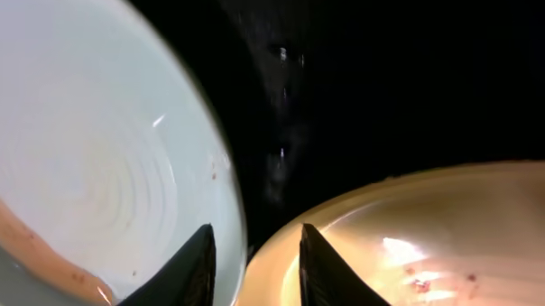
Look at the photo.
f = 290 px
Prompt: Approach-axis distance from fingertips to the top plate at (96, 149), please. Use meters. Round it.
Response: around 0.04 meters

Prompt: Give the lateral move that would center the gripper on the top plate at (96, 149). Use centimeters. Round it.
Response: left: 7 centimeters

